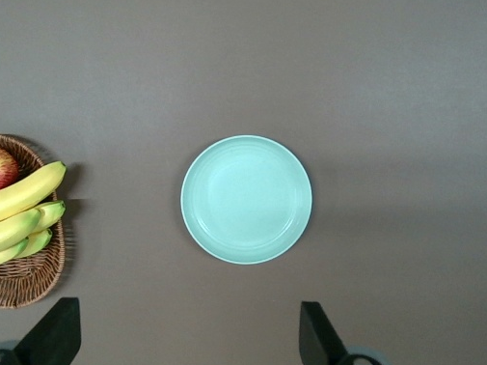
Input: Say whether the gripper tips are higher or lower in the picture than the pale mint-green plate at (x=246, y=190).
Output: lower
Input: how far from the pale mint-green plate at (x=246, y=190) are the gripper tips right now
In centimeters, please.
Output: roughly 43.0 centimetres
